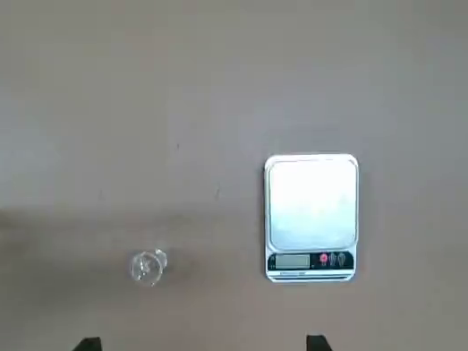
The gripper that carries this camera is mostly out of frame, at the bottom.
How big is the sideways gap from the hand to the white electronic scale at (x=311, y=218), and which way? (Unit: inches) Roughly is fine. Tell me briefly. -> Close to 6 inches right.
What's the approach distance from the fingertips to the white electronic scale at (x=311, y=218)? (Unit: inches) Roughly is fine. Tell me briefly. -> It's 15 inches.
